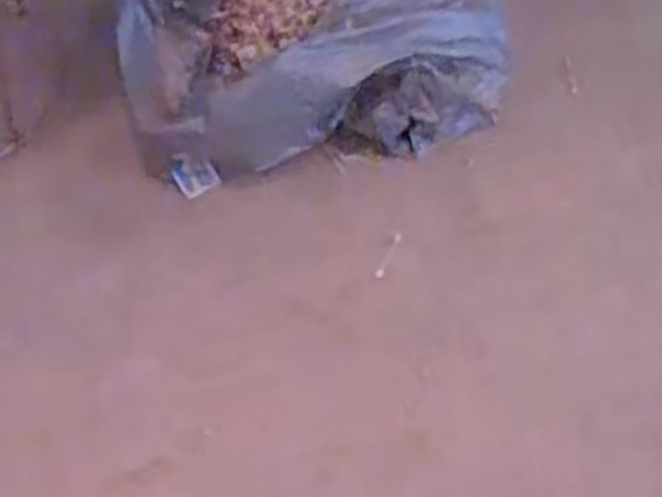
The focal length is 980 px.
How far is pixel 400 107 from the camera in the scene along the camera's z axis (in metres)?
1.216

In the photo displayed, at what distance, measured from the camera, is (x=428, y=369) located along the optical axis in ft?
3.357

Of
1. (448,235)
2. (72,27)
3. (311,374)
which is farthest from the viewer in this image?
(72,27)

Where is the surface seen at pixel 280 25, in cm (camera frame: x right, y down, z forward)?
(-6.7, -29.4, 129.1)

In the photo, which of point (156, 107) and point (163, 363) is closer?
point (163, 363)

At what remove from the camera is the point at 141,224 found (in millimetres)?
1146

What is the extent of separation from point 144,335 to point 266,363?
14.2 centimetres

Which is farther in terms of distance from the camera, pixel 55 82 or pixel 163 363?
pixel 55 82

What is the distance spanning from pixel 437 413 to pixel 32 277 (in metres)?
0.466

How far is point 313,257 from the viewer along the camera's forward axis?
3.574 ft

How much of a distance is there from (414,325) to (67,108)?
0.536 metres

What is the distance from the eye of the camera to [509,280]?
111.5 cm

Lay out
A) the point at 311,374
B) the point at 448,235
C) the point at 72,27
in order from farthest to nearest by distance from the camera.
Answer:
the point at 72,27 > the point at 448,235 > the point at 311,374

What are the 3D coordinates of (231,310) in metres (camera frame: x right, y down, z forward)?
(-0.104, 0.065, 1.030)

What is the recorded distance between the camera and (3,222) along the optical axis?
3.763 ft

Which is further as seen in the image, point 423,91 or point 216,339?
point 423,91

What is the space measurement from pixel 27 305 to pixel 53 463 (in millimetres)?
202

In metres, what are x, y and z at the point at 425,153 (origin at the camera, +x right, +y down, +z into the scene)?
(0.118, -0.118, 1.231)

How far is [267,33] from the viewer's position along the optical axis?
4.247ft

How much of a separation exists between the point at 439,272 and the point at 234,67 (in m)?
0.407

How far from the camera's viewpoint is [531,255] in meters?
1.140

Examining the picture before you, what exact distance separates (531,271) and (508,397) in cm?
17.0

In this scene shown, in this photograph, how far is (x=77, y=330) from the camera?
1037 millimetres
